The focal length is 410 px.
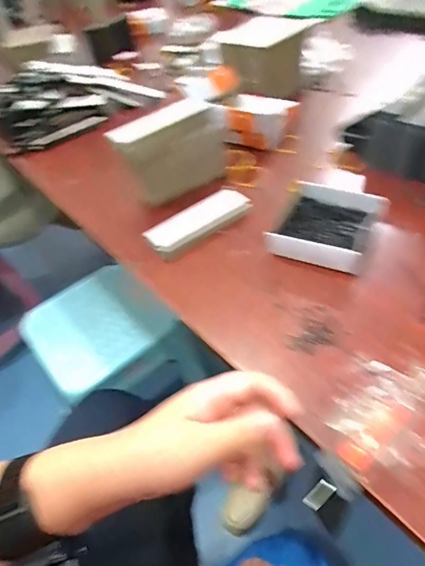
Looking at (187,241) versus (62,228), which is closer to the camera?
(187,241)

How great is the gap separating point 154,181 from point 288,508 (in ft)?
2.614

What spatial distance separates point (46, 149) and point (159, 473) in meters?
0.632

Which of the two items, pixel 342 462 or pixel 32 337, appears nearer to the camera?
pixel 342 462

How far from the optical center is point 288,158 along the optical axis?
2.053 ft

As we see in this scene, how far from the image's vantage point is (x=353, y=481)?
0.293 meters

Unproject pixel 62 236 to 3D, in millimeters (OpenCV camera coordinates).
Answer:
(-534, -165, 1465)

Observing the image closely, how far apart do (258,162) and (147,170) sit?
18.3 cm

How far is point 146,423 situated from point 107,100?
64.1 cm

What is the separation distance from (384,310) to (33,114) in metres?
0.659

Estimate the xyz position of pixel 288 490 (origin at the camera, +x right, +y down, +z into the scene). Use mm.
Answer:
(173, 475, 939)

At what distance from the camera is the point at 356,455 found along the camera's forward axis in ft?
1.003

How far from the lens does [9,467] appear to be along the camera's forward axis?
11.66 inches

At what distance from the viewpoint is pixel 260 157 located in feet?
2.020

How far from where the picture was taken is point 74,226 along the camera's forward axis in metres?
1.438

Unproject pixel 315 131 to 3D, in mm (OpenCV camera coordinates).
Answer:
(161, -238, 645)

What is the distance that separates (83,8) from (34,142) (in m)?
0.586

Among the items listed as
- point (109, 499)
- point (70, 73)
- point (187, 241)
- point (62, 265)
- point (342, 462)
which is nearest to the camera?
point (109, 499)

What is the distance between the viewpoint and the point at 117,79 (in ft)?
2.543

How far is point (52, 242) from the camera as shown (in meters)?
1.483

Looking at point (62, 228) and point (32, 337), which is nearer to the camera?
point (32, 337)

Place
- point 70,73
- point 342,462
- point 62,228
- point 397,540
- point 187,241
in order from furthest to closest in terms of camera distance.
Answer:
point 62,228 → point 397,540 → point 70,73 → point 187,241 → point 342,462

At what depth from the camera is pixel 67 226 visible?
1.438 metres
